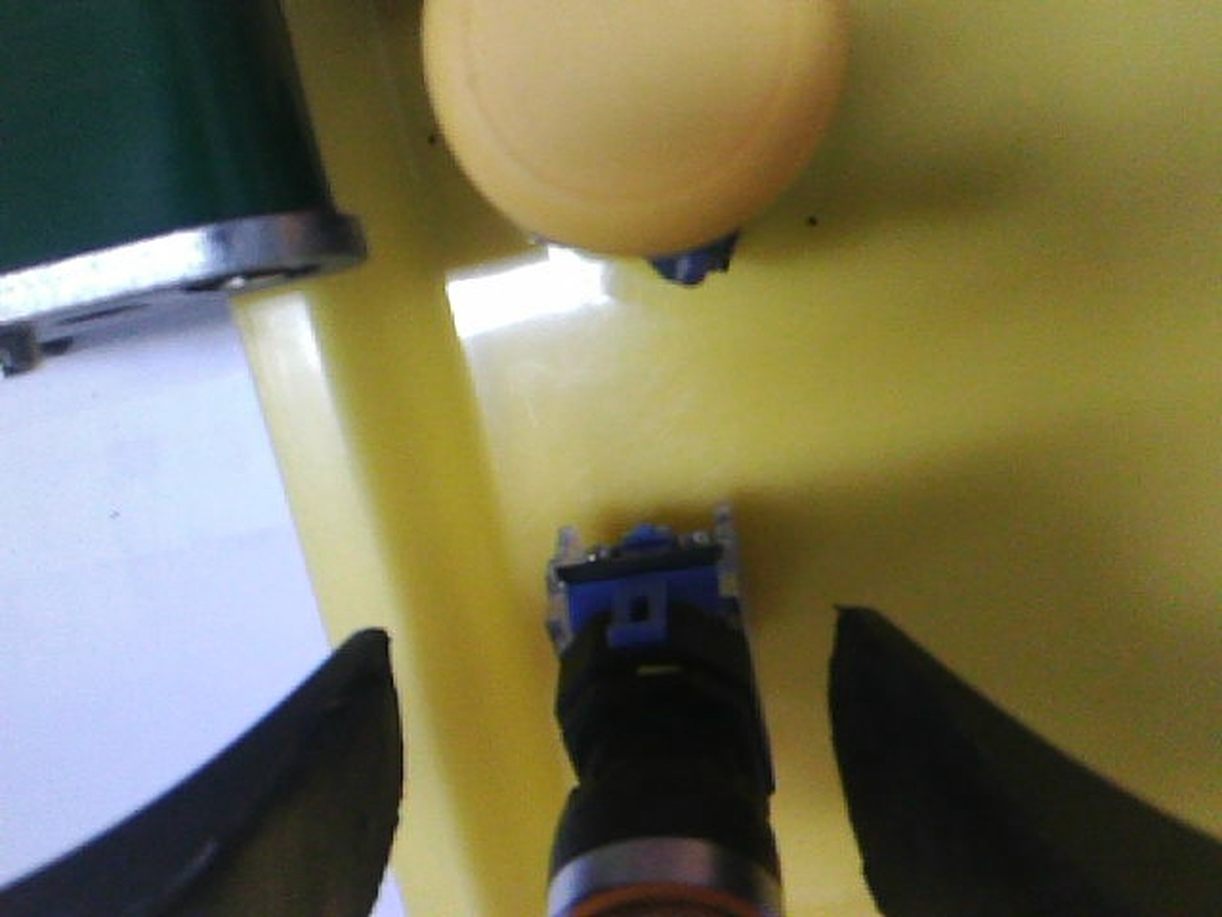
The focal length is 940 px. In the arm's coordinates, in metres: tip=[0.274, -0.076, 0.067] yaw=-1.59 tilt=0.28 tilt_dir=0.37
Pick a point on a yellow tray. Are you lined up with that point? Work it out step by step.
Yellow tray: pixel (944, 386)
Where the gripper would land: (628, 694)
Offset right in the picture ≈ 0.050 m
Offset up in the picture ≈ 0.035 m
Picture right, in the arm's axes = (cos(yaw), sin(yaw)) = (cos(-1.59), sin(-1.59)) = (-0.019, -1.000)
Picture up, in the arm's axes = (-sin(yaw), cos(yaw)) = (1.000, -0.019)
Move = offset right × picture right + offset up × picture up = 0.050 × (-0.019, -1.000) + 0.035 × (1.000, -0.019) = (0.034, -0.051) m
Goal = tip + move = (0.274, -0.076) + (0.034, -0.051) = (0.308, -0.127) m
Distance to move = √(0.034² + (-0.051)²) = 0.061 m
Lined up (within 0.02 m)? 0.061 ≥ 0.02, so no
